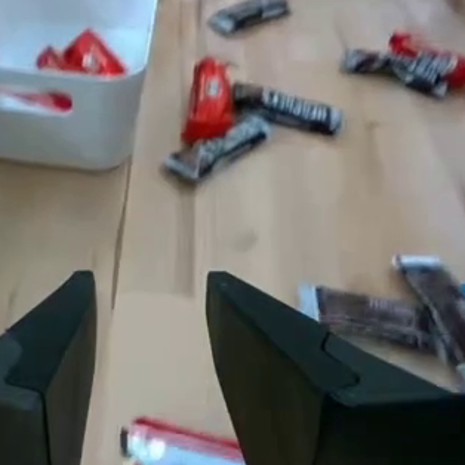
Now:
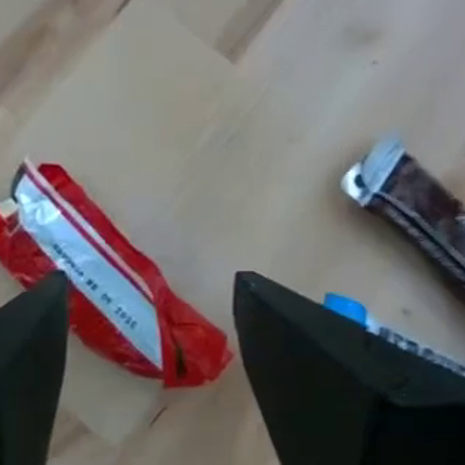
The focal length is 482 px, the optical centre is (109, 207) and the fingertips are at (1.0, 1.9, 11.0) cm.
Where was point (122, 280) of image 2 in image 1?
[227, 461]
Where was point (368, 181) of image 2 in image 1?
[310, 314]
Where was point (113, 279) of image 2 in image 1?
[221, 464]
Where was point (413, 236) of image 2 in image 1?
[359, 328]
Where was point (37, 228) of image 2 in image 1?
[157, 463]
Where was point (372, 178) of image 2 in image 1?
[311, 311]
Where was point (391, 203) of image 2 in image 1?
[333, 317]
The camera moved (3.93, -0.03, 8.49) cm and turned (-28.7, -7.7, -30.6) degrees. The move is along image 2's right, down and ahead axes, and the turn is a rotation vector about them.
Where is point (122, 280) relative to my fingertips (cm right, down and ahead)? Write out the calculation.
Same point in image 1: (227, 461)
Lens distortion: small
With the camera's turn undone = (227, 461) rotated by (28.7, 7.7, 30.6) degrees = (203, 248)
Parallax in x = 203 - 122 = 81 px
Pixels from centre = 203 - 109 = 94 px
Depth = (focal length * move right - pixels from centre * move ahead) / parallax = (482 * 3.93 - 94 * 8.49) / 81 = (1894.26 - 798.06) / 81 = 1096.2 / 81 = 13.5 cm
Right of the camera = (x - centre x) * depth / focal length = (122 - 109) * 13.5 / 482 = 0.4 cm
Down from the camera = (y - centre y) * depth / focal length = (280 - 207) * 13.5 / 482 = 2.0 cm
Offset = (right, down, depth) - fingertips = (0.4, 2.0, 13.5) - (1.0, 1.9, 11.0) = (-0.6, 0.1, 2.5) cm
Would closing now pinch that exact spot? no
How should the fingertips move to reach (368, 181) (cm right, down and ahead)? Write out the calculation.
Same point in image 1: (310, 314)
Lens distortion: small, but there's too little parallax to triangulate reliably
Estimated depth ≈ 15.9 cm
Right of the camera = (x - centre x) * depth / focal length = (368 - 109) * 15.9 / 482 = 8.5 cm
Down from the camera = (y - centre y) * depth / focal length = (181 - 207) * 15.9 / 482 = -0.9 cm
Offset = (right, down, depth) - fingertips = (8.5, -0.9, 15.9) - (1.0, 1.9, 11.0) = (7.5, -2.8, 4.9) cm
Would closing now pinch that exact spot? no
